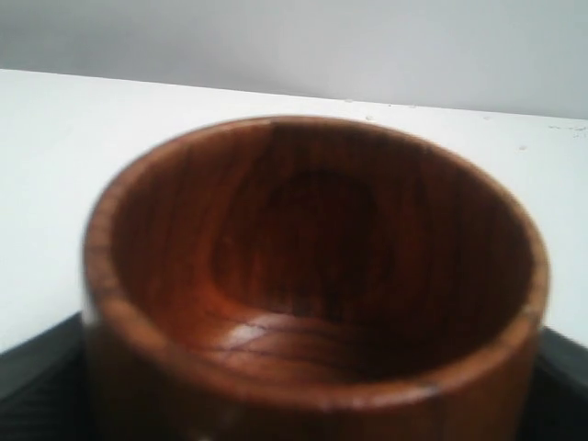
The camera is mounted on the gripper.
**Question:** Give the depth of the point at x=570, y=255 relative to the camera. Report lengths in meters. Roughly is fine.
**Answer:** Its depth is about 0.20 m.

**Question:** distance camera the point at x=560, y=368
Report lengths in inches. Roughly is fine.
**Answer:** I'd estimate 3 in.

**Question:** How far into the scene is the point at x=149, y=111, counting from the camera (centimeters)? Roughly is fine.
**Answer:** 27 cm or so.

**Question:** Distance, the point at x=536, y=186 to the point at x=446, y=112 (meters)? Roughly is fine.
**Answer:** approx 0.09 m

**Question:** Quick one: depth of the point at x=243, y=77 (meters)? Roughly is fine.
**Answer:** I'd estimate 0.35 m.

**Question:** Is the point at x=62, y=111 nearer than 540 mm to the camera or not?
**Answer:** Yes

